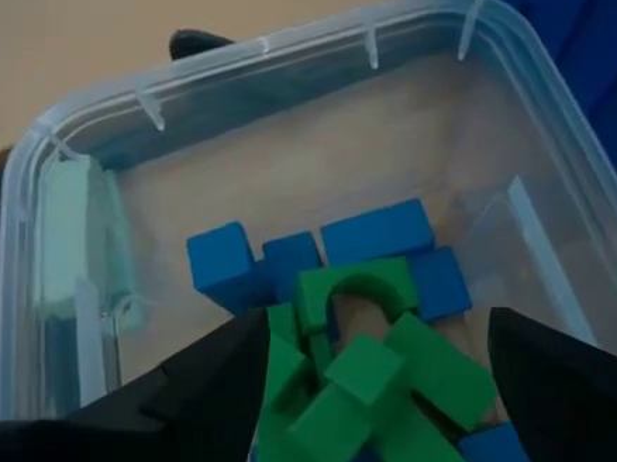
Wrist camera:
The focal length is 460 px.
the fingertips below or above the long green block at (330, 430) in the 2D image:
above
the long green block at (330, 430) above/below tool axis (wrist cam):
down by 4 inches
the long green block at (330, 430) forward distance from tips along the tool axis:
3 inches
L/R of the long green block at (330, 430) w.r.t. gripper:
left
